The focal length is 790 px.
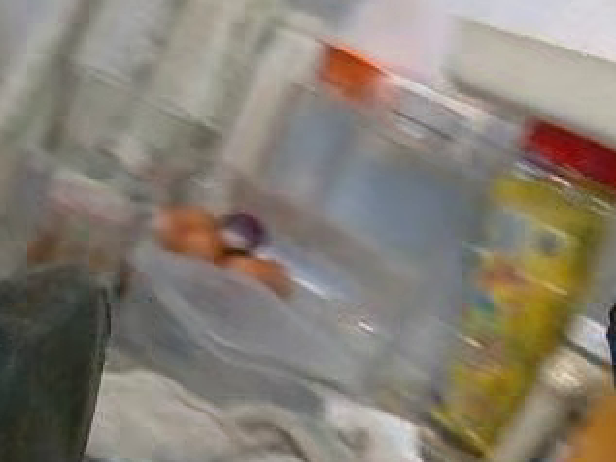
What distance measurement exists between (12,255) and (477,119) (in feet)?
1.268

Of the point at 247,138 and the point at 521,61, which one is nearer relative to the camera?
the point at 521,61

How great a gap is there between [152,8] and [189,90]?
0.106m

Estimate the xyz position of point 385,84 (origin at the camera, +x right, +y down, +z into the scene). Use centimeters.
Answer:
(7.1, -13.4, 73.5)

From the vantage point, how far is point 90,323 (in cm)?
8.8

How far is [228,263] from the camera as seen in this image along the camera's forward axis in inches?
21.50

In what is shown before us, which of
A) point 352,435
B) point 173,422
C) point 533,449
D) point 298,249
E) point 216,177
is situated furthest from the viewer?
point 216,177

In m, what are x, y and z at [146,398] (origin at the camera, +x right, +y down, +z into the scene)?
(-0.075, 0.078, 0.360)

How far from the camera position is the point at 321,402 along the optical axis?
0.429 meters

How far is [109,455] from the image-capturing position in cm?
33.0

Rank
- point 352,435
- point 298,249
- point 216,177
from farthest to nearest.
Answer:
point 216,177 > point 298,249 > point 352,435

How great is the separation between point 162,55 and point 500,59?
0.416 m

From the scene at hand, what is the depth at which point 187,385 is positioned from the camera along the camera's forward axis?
1.375 feet

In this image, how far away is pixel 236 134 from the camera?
0.829 meters

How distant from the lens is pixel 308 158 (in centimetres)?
76.5

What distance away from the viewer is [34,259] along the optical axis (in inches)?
18.46

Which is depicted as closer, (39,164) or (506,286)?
(506,286)

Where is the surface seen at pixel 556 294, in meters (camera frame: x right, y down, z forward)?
(0.176, 0.045, 0.566)

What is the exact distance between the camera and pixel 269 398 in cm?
41.5

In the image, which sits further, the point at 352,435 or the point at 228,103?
the point at 228,103

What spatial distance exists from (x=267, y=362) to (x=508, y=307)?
235mm

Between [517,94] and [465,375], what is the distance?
210 mm
